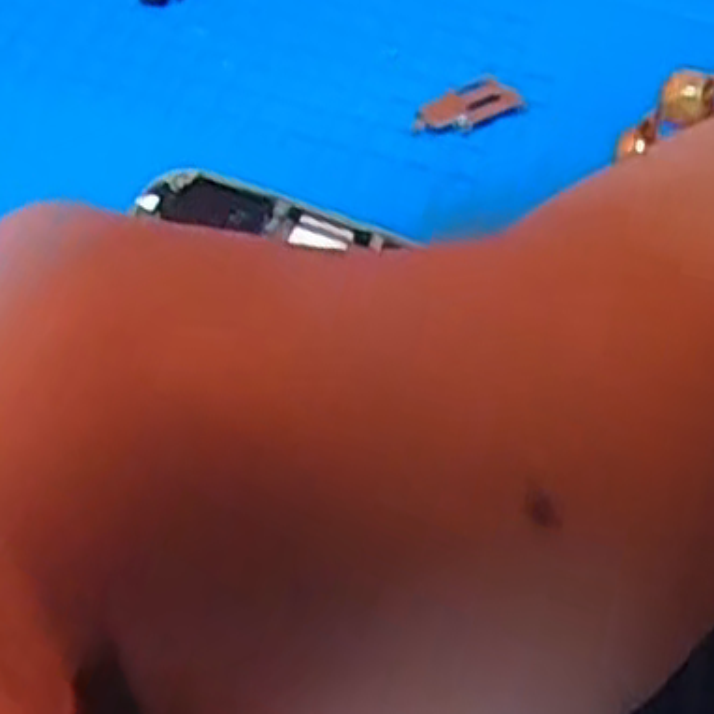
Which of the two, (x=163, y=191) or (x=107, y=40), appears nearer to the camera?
(x=163, y=191)

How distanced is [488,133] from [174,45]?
2.69 inches

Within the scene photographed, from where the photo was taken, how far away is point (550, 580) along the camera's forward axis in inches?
4.46

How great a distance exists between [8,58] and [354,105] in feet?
0.236

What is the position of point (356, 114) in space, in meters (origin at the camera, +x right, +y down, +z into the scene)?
(0.000, -0.048, 0.250)

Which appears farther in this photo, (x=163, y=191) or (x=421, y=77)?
(x=421, y=77)

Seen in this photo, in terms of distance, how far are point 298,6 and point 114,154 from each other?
5.4 centimetres

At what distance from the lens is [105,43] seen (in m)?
0.259

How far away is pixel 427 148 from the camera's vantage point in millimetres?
244

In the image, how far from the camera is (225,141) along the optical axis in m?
0.246

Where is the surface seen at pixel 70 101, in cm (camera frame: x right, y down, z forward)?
(-5.7, -5.1, 25.1)

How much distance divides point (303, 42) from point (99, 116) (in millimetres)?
45

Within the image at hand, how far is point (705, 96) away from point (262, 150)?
97 millimetres

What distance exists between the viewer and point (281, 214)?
22.4cm

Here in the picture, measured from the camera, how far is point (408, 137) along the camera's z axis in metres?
0.246

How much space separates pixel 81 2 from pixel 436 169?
87 millimetres

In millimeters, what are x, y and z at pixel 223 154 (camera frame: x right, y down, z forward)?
(-26, -39, 245)

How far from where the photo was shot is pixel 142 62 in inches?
10.11

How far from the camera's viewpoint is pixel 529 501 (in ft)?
0.370

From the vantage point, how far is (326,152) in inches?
9.68
